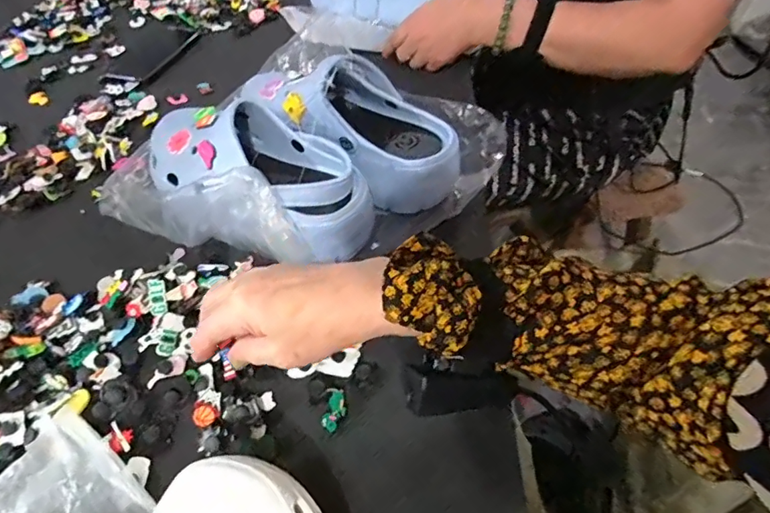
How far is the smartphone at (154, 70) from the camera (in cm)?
77.6
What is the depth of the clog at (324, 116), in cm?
50.8
